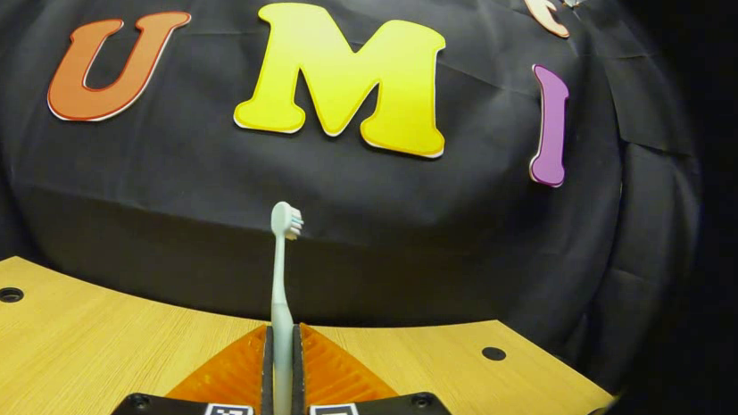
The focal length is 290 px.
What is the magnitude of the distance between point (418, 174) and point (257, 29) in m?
0.442

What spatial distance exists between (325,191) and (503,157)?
15.63 inches

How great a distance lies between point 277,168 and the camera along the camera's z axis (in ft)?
1.443

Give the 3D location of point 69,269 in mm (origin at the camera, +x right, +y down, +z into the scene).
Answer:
(-567, 142, 309)

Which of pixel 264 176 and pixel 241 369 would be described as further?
pixel 264 176

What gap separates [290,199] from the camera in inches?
17.60

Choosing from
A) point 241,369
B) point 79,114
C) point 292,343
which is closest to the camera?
point 241,369

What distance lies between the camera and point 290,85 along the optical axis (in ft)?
1.454

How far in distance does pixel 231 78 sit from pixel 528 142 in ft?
2.145

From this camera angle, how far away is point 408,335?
1.541ft

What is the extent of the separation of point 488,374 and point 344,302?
303mm

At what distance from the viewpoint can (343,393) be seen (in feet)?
0.268

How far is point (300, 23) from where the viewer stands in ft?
1.444

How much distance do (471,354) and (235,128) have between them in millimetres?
602

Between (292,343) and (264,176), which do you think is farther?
(264,176)

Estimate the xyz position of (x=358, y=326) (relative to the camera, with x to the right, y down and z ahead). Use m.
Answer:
(-0.009, 0.256, 0.506)

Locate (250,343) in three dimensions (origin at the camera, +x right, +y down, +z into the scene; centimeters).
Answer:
(-5.3, 7.5, 11.5)

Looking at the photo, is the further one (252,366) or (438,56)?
(438,56)

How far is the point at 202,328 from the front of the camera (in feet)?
1.108

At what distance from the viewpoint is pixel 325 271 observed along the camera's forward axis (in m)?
0.473

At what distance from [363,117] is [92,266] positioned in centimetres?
60.1

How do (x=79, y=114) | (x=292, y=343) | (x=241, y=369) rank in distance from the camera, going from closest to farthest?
1. (x=241, y=369)
2. (x=292, y=343)
3. (x=79, y=114)

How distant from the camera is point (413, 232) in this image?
515 mm
